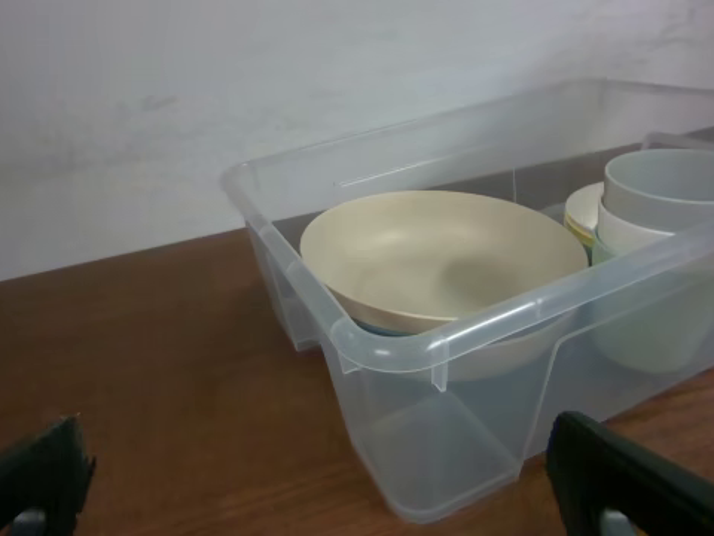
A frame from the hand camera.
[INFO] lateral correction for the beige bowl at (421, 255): right
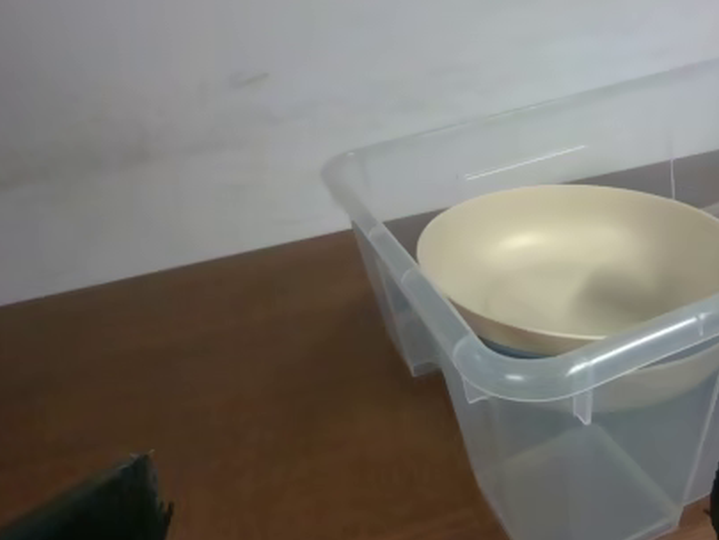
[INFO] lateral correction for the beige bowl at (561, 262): right
